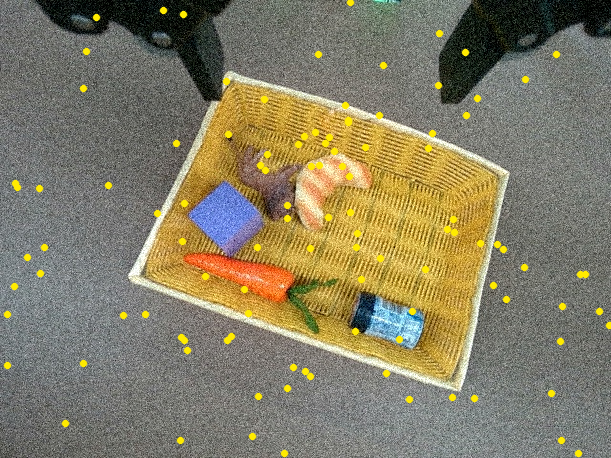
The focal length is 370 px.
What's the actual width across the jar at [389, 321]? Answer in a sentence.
In reality, the jar at [389, 321] is 1.8 inches wide.
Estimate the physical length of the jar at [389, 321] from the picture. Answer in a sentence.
The longest side of the jar at [389, 321] is approximately 3.2 inches.
